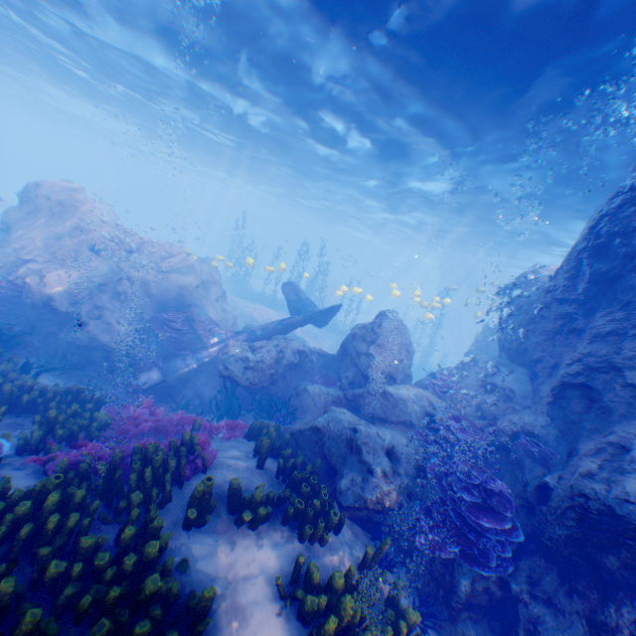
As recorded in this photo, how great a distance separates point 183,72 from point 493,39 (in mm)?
14804

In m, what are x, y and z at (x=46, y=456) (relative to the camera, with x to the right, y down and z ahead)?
(-4.45, 2.27, 5.21)

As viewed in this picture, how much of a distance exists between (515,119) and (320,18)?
7216mm

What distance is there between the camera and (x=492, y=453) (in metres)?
8.06

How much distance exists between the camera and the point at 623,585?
4480 millimetres

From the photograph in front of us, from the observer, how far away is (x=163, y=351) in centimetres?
1233

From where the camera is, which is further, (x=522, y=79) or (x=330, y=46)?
(x=330, y=46)

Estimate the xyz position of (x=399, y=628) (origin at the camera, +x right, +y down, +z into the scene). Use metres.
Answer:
(1.09, 4.13, 4.23)

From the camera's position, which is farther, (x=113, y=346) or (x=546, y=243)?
(x=546, y=243)

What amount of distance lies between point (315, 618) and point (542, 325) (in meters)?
9.48

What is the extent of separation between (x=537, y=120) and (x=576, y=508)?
11.7 metres

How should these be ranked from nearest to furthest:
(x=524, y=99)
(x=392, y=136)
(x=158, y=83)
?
(x=524, y=99), (x=392, y=136), (x=158, y=83)

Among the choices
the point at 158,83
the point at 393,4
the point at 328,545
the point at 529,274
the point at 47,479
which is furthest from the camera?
the point at 158,83

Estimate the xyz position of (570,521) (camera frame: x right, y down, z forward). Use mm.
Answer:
(3641, 2926, 4578)

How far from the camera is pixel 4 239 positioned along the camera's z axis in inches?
650

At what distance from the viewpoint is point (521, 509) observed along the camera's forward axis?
6.26 m

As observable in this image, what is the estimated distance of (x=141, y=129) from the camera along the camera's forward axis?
32438 mm

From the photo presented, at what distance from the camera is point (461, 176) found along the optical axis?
56.3ft

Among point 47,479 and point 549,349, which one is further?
point 549,349

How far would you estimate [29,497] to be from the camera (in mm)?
3932

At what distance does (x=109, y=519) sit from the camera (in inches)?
173

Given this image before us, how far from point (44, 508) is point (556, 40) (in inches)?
516

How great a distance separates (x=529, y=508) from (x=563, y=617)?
1746 mm
